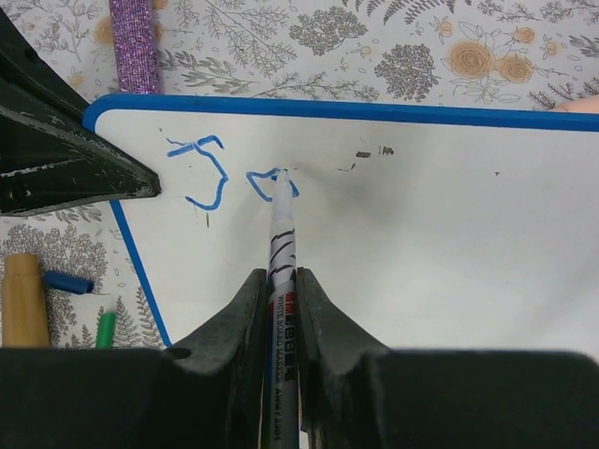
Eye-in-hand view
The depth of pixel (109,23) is 0.414 meters.
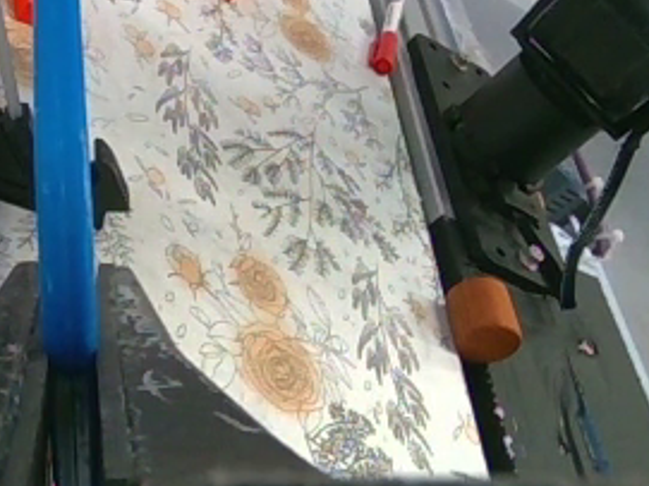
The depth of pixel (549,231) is 0.628 meters.
